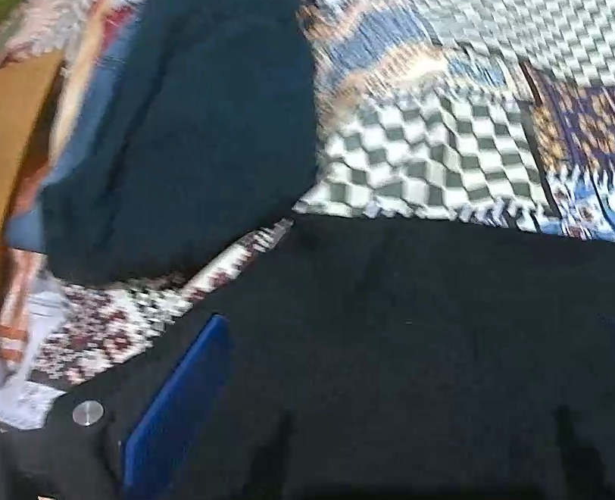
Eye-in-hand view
Depth of the spot at (364,216) from the viewer, in inches? Digits only.
Answer:
10.8
Can you see whether the spot at (309,187) or the spot at (143,414) is farther from the camera?
Answer:
spot at (309,187)
Can you tell me which is farther away, the spot at (165,221) or the spot at (547,418)?
Answer:
spot at (165,221)
Estimate the depth separation of the spot at (268,156) relative to the spot at (179,435). Give it in inches. Digits only.
Answer:
10.6
How far from the spot at (547,418) is the spot at (179,435), in inches? Digits only.
Answer:
6.2
